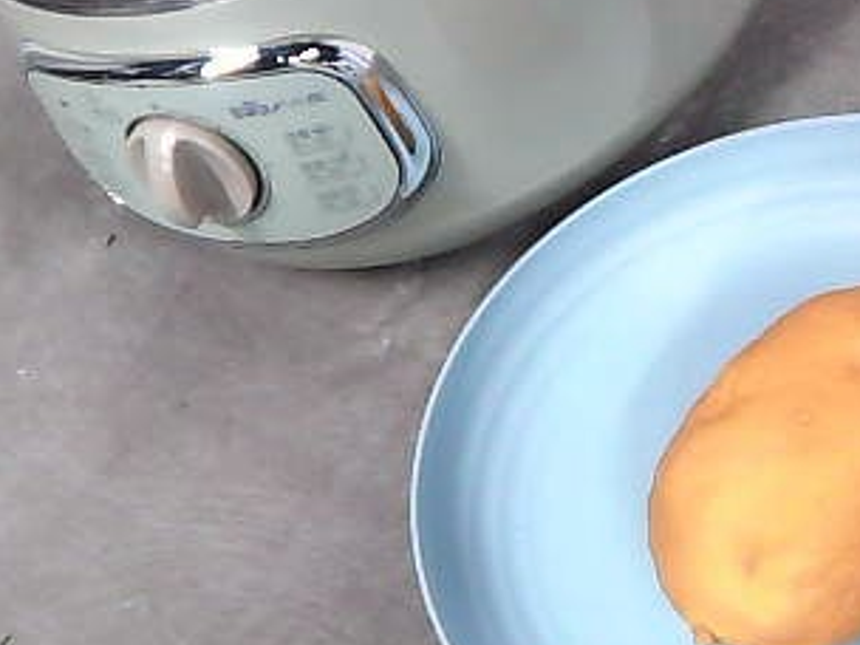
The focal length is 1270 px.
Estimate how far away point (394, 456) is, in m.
0.39
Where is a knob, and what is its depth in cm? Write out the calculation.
Location: (202, 179)
Opposite edges: (140, 120), (242, 222)
Apparent span = sqrt((242 - 140)^2 + (222 - 120)^2) = 144 px
Real span ≈ 3.9 cm
Depth = focal length * real span / apparent span = 1270 * 3.9 / 144 = 34.4 cm
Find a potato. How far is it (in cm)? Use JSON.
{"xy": [818, 476], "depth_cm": 27.2}
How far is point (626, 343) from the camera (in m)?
0.36
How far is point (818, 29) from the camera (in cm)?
38.6
